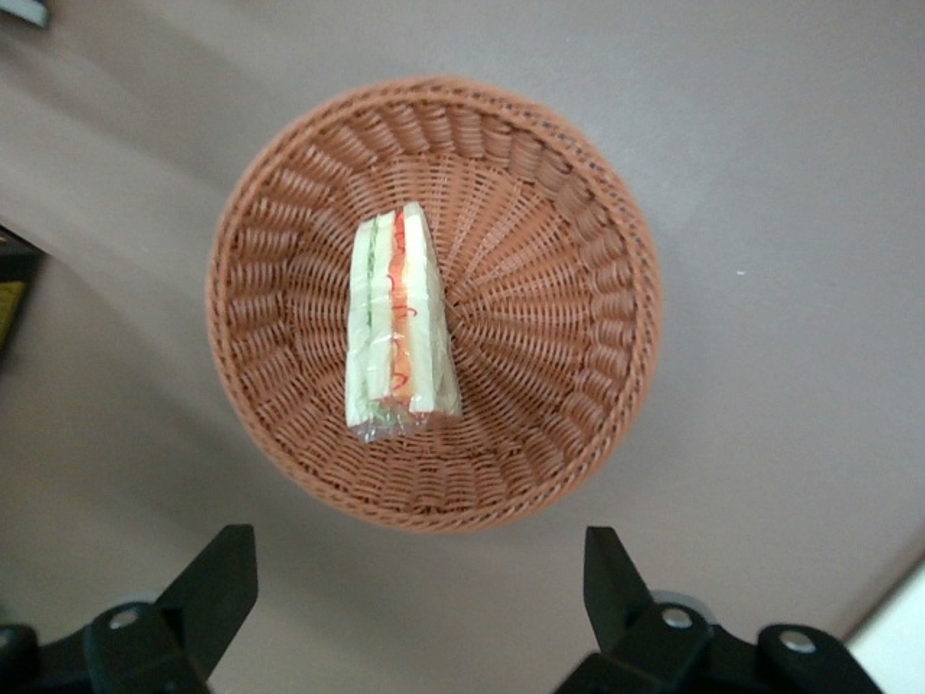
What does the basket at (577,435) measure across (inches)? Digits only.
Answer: 11.4
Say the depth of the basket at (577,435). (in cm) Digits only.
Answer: 38.2
